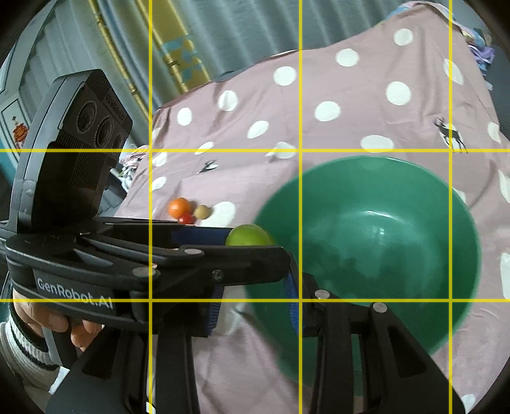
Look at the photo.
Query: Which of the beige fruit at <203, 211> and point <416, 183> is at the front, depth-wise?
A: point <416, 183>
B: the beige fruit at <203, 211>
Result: A: point <416, 183>
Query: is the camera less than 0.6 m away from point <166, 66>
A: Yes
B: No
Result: B: No
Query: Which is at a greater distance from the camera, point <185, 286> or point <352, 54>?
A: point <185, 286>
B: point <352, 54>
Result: B: point <352, 54>
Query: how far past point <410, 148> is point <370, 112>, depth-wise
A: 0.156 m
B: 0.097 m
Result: B: 0.097 m
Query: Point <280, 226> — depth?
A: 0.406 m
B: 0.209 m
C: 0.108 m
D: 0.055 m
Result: B: 0.209 m
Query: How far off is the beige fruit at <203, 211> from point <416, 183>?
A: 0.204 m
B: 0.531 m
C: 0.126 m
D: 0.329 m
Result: D: 0.329 m
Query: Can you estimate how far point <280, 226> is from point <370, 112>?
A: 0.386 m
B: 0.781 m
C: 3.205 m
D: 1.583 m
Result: A: 0.386 m
